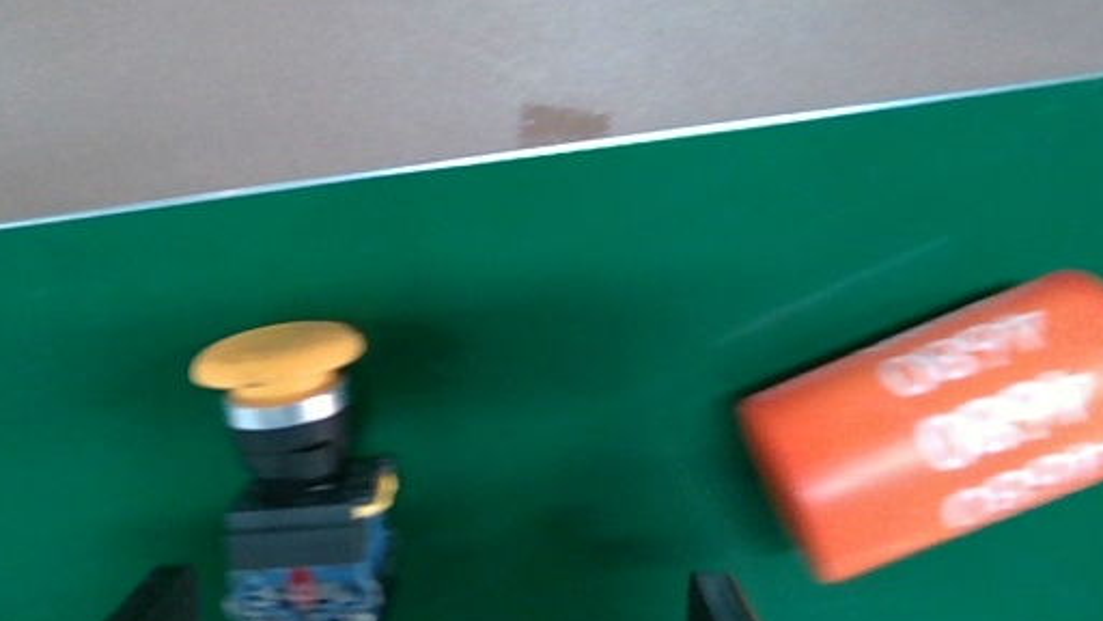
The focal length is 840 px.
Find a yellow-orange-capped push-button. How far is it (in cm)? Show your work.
Position in the image: (281, 363)
Edges: (190, 377), (363, 352)
Size in pixels = √((363 - 190)² + (377 - 352)²) = 175 px
True size ≈ 4.1 cm
Distance = focal length × true size / size in pixels = 840 × 4.1 / 175 = 19.7 cm
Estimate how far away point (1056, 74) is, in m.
0.265
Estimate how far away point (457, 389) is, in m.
0.212
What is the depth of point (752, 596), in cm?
21.7
